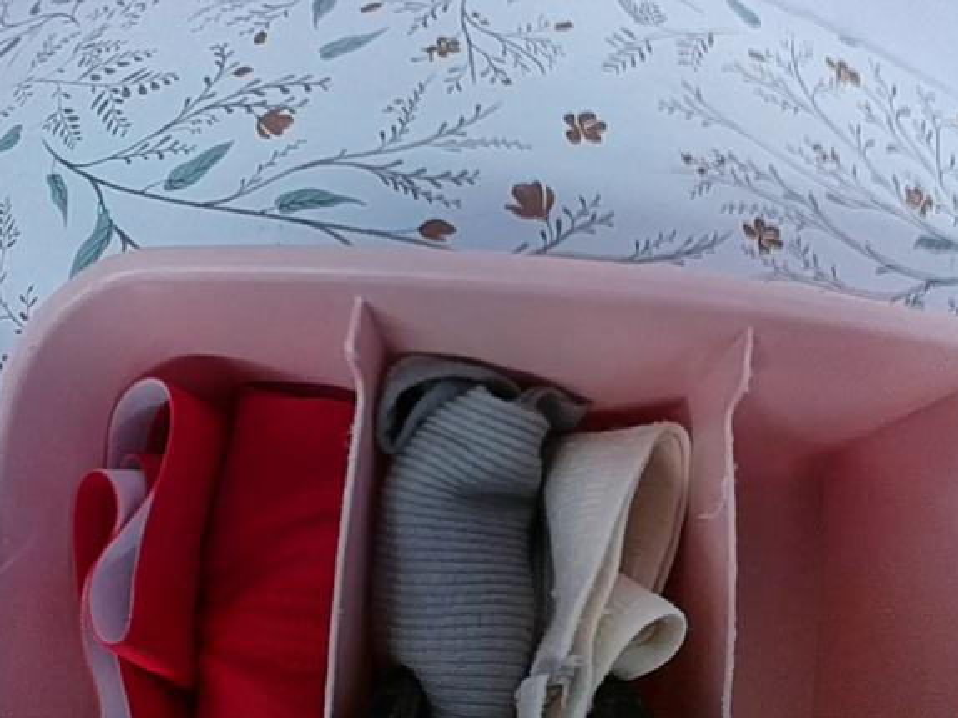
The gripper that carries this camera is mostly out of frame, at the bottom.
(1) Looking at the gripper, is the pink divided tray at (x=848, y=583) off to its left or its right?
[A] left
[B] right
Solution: B
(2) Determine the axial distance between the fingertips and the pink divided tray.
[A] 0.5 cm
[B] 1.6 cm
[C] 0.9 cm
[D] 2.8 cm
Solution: D
